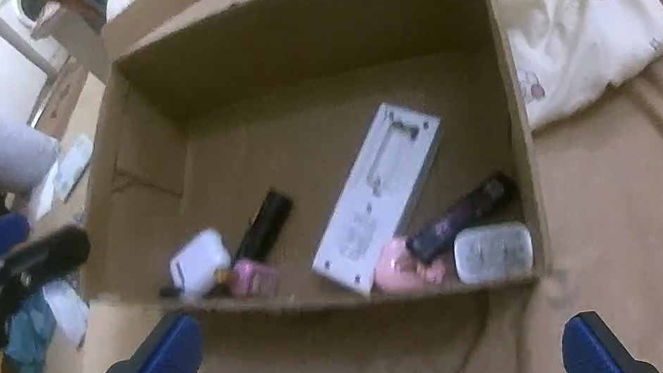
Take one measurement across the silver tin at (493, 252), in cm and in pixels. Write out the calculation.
Actual span ≈ 3.1 cm
Opposite edges: (489, 225), (498, 282)
Span in pixels = sqrt((498 - 489)^2 + (282 - 225)^2) = 58 px
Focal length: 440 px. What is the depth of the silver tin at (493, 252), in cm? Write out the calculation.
Distance = focal length * actual span / span in pixels = 440 * 3.1 / 58 = 23.5 cm
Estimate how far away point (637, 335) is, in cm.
20.4
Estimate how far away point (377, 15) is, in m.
0.275
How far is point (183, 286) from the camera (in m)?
0.303
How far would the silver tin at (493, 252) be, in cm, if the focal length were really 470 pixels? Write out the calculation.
Distance = focal length * actual span / span in pixels = 470 * 3.1 / 58 = 25.1 cm
